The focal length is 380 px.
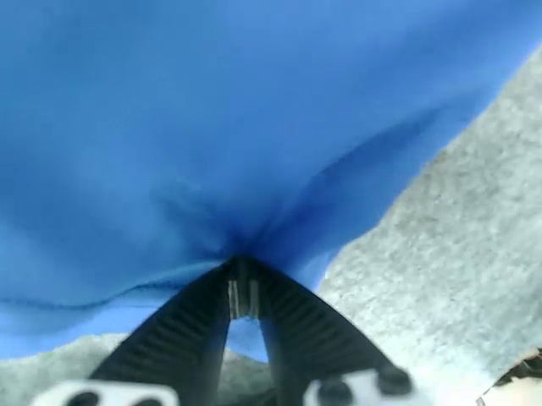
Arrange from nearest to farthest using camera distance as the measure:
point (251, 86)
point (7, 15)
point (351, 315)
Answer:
point (7, 15)
point (251, 86)
point (351, 315)

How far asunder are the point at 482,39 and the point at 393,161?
37mm

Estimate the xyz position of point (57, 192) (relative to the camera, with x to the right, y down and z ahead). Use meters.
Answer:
(-0.052, -0.003, 0.094)

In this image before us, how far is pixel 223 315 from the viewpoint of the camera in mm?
110

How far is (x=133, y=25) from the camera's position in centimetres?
8.0

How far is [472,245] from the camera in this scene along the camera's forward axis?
0.15 metres

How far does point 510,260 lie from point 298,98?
0.12m

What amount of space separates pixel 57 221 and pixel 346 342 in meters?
0.08

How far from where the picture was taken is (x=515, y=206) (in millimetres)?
144

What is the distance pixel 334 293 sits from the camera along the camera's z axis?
0.14m

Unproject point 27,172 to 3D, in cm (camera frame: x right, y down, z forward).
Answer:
(-5.7, -0.7, 9.0)

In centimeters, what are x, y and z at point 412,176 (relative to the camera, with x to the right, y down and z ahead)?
(4.4, -0.8, 11.9)

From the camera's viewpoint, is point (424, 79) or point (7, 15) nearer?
point (7, 15)

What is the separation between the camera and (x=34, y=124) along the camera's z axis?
0.279 feet

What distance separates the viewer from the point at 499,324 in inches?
7.16

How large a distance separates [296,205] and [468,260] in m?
0.09

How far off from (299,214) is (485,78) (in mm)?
62

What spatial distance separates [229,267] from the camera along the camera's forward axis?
0.383ft

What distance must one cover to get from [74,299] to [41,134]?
4.7 cm

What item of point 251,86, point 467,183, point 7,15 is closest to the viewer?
point 7,15

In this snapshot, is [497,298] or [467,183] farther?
[497,298]

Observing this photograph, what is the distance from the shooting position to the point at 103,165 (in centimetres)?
9.4
